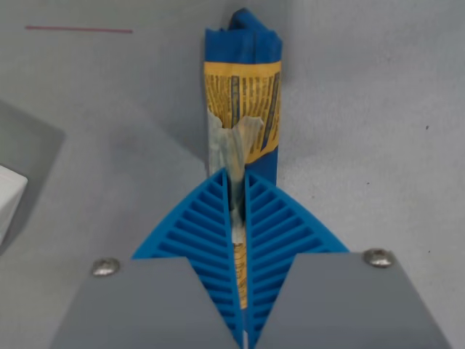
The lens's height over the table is 19.8 cm.
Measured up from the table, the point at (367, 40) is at 0.0 cm.
